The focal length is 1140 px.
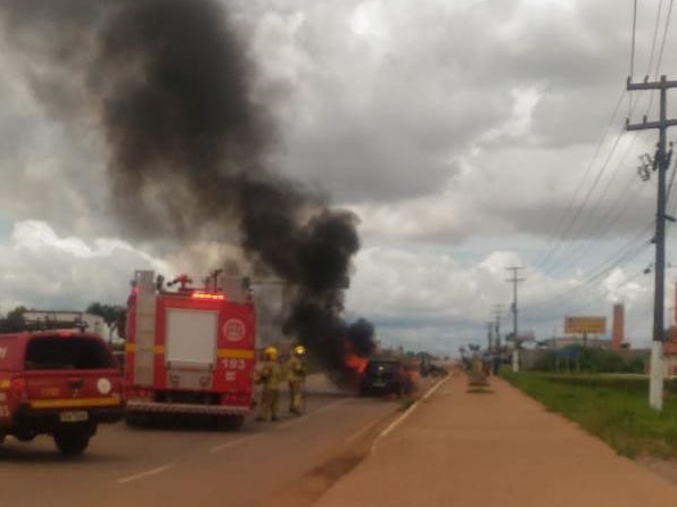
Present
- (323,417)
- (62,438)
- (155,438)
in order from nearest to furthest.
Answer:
1. (62,438)
2. (155,438)
3. (323,417)

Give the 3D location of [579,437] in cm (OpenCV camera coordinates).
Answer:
(466, 355, 2211)

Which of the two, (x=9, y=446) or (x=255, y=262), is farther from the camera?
(x=255, y=262)

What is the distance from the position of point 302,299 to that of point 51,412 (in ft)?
98.0

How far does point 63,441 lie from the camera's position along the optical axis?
56.6 ft

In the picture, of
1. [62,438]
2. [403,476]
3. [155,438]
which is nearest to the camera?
[403,476]

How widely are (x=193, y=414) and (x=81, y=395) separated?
7011 mm

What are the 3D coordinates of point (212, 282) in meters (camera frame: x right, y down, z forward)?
(-2.71, 0.62, 24.54)

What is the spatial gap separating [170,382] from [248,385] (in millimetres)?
1631

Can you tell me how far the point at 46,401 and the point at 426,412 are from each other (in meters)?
16.7

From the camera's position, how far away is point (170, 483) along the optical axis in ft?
46.2

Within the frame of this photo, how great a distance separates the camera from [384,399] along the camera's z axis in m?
41.3

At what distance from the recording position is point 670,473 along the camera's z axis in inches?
618

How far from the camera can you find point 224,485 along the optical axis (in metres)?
14.2

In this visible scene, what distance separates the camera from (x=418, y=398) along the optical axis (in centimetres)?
4069

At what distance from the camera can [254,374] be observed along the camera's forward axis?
2451cm

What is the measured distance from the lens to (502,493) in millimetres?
13020

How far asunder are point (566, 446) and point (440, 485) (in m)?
6.76

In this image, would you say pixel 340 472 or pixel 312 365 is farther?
pixel 312 365

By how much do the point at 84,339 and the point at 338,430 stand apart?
31.5 feet

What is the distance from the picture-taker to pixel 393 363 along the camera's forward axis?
42.8 m

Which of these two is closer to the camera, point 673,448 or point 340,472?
point 340,472

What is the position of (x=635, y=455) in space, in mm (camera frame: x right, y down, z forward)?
(4669, 3176, 17980)
